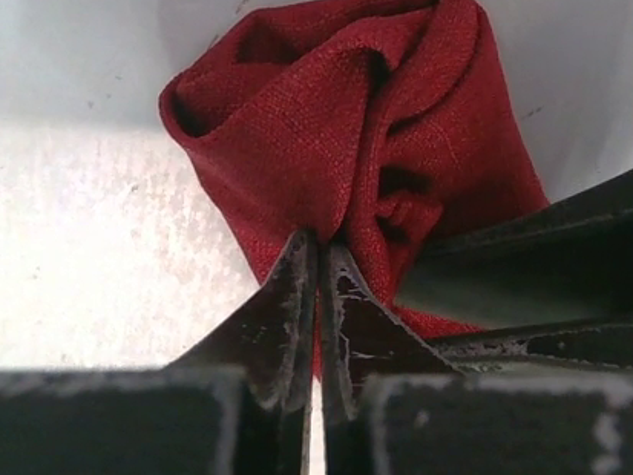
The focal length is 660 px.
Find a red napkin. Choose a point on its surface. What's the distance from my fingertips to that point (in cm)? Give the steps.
Where the fingertips would meet: pixel (321, 255), depth ≈ 14.9 cm
Red napkin: pixel (341, 120), depth ≈ 13.6 cm
Ahead = object depth − fingertip depth = 13.6 − 14.9 = -1.3 cm
Right of the fingertips ≈ 0.4 cm
Down from the fingertips ≈ -2.9 cm
Total distance = √(ahead² + right² + down²) = √((-1.3)² + 0.4² + (-2.9)²) = 3.2 cm
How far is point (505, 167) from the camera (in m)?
0.168
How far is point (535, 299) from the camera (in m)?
0.164
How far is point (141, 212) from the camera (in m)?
0.165
